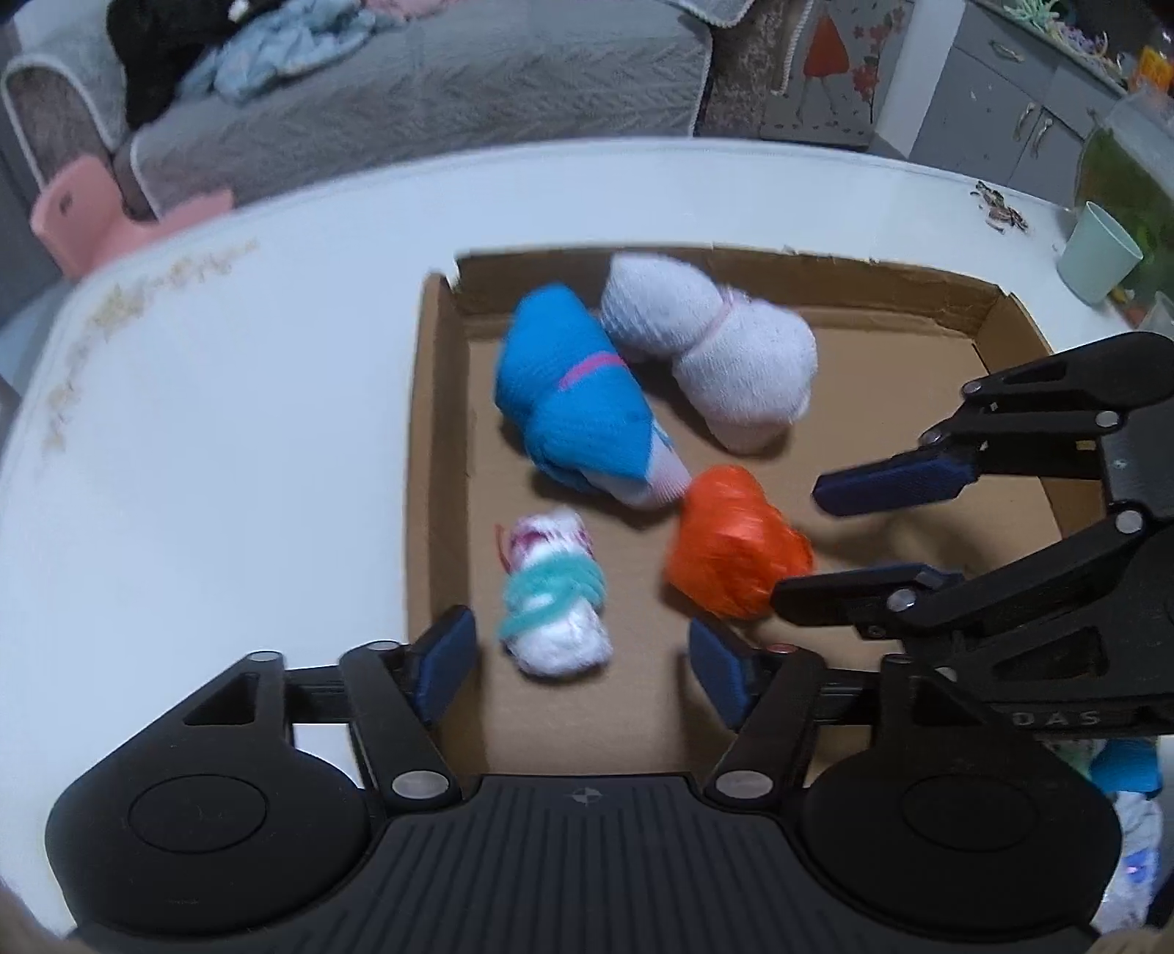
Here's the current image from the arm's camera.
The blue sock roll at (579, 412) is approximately 43 mm in width.
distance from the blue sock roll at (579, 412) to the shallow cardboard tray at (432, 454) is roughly 48 mm
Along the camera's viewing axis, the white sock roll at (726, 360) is 179 mm out.
